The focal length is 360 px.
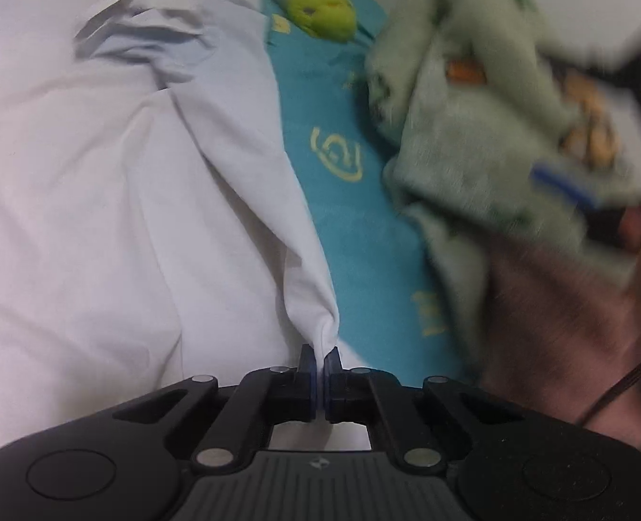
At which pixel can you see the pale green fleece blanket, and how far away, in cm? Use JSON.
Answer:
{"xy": [469, 129], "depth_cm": 35.3}

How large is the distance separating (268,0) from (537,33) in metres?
0.41

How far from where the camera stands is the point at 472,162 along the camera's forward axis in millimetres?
354

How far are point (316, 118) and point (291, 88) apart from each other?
0.147 feet

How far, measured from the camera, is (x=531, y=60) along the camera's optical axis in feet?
0.99

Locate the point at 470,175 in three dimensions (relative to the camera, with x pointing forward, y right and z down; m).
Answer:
(0.358, 0.164, -0.094)

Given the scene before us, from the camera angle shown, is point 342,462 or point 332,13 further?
point 332,13

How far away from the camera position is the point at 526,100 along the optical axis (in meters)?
0.32

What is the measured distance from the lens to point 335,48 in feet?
1.56

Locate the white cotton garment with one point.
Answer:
(94, 205)

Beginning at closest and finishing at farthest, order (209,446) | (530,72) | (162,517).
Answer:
1. (162,517)
2. (209,446)
3. (530,72)

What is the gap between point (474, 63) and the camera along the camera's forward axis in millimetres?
366

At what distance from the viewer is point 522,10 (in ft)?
0.97

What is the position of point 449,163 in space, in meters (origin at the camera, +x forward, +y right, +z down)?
(0.373, 0.146, -0.111)

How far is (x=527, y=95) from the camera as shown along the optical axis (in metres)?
0.32

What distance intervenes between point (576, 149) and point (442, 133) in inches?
6.27

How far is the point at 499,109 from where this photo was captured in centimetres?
33.2

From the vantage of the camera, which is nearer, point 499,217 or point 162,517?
point 162,517

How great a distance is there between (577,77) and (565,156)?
0.336 ft
